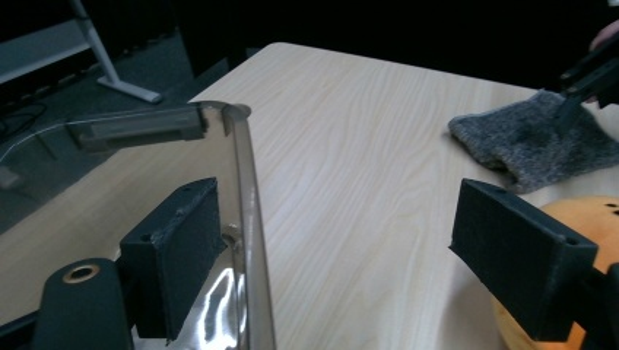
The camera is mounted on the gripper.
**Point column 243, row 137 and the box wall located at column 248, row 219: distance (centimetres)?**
The distance is about 6.9 centimetres.

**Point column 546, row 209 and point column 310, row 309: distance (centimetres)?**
The distance is about 19.2 centimetres.

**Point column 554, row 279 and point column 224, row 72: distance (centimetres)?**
The distance is about 207.9 centimetres.

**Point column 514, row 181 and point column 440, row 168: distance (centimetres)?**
The distance is about 7.5 centimetres.

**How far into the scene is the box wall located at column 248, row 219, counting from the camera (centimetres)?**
Close to 16.1 centimetres.

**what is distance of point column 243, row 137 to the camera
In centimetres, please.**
Maybe 21.0 centimetres.

